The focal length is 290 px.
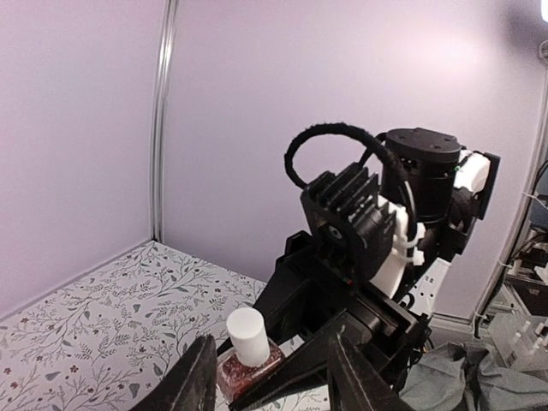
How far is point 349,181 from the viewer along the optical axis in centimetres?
10.7

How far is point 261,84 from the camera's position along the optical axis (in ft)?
2.29

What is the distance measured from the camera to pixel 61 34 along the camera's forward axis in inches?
17.89

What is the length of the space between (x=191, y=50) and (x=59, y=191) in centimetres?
52.2

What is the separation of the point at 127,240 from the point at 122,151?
276mm

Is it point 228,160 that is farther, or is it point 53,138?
point 228,160

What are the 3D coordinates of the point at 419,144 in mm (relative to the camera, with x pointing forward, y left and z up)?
(176, -100, 38)

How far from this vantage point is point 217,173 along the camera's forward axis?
80.9cm

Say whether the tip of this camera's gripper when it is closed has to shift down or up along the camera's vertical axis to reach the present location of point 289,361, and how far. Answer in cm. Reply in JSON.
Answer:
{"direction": "down", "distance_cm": 3.0}

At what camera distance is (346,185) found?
10.6 centimetres

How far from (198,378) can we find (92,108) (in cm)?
73.5

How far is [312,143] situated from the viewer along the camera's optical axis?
2.267 ft

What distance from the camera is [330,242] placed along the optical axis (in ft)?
0.43

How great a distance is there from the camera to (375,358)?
0.470 feet

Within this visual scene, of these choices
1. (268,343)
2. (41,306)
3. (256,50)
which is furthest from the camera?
(256,50)

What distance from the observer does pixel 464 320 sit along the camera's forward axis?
0.64m

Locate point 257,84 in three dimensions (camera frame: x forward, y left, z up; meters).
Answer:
(0.702, 0.035, 0.298)

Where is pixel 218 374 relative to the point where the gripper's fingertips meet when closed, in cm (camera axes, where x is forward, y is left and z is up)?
(3.5, 2.7, -3.6)

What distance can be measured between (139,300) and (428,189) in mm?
649

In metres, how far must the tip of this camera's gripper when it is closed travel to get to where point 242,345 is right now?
0.02

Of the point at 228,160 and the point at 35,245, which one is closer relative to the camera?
the point at 35,245

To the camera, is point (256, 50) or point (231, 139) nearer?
point (256, 50)

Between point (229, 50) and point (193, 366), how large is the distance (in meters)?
0.78

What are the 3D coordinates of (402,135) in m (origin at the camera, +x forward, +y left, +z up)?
(0.189, -0.092, 0.047)

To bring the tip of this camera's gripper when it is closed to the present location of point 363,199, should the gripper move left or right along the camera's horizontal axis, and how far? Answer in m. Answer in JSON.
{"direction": "right", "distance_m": 0.034}

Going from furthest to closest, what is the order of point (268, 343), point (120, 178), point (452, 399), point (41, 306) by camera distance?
1. point (120, 178)
2. point (41, 306)
3. point (452, 399)
4. point (268, 343)

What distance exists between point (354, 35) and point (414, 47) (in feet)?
0.47
